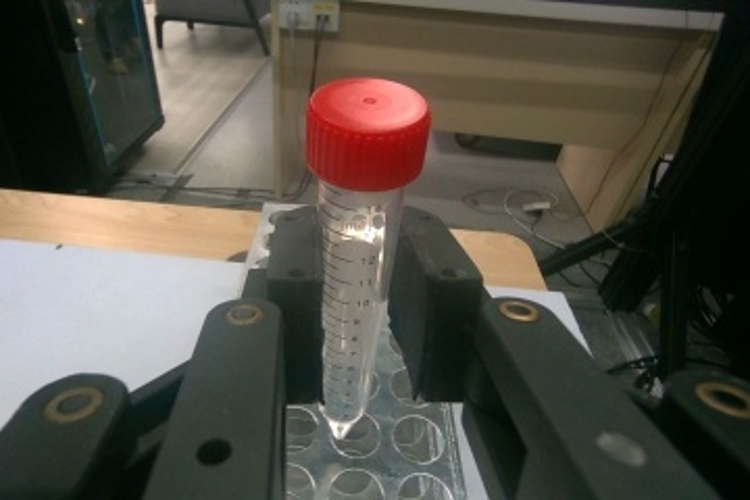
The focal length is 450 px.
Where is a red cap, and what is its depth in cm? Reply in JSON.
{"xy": [367, 111], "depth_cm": 6.9}
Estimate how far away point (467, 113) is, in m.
1.397
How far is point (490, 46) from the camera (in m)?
1.266
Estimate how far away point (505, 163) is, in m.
2.010
